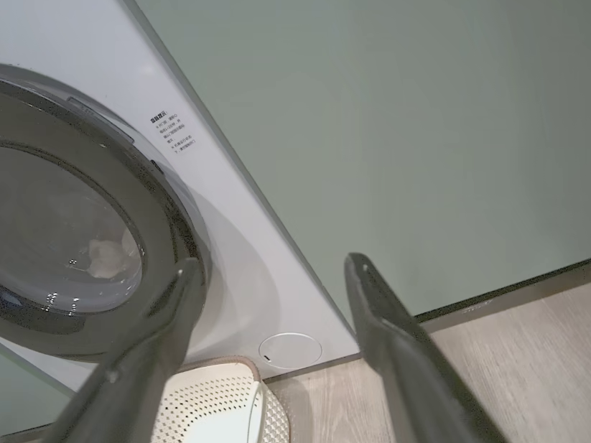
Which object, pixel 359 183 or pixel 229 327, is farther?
pixel 229 327

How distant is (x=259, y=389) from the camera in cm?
51.0

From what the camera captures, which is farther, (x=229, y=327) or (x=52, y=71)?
(x=229, y=327)

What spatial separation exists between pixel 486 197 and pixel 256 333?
390 mm

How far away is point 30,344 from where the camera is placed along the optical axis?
54.3 centimetres

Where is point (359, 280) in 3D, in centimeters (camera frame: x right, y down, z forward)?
(1.7, 1.6, 9.4)

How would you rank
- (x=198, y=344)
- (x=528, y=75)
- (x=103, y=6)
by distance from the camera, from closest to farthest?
(x=103, y=6) → (x=528, y=75) → (x=198, y=344)

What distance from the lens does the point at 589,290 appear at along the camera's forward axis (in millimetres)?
559

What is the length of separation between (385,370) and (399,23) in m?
0.332

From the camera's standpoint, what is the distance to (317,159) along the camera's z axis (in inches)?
15.65

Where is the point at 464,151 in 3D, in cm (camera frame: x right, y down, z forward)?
(18.8, -7.8, 40.1)

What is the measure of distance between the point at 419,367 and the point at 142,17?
0.361 meters

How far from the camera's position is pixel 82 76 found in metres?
0.333

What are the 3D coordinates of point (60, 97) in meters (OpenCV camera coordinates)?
(-0.239, -0.126, 0.337)

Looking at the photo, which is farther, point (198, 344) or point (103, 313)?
point (198, 344)

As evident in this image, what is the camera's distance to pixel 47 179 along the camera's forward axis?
0.417 meters

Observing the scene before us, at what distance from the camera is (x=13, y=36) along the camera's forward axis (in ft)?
1.013

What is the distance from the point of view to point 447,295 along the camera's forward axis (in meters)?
0.539

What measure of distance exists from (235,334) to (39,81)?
440 mm

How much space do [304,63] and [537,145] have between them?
0.907 ft

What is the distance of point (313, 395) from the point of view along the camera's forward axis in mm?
626

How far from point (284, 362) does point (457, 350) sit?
29.1 centimetres

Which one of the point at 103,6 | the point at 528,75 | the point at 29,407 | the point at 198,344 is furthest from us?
the point at 29,407
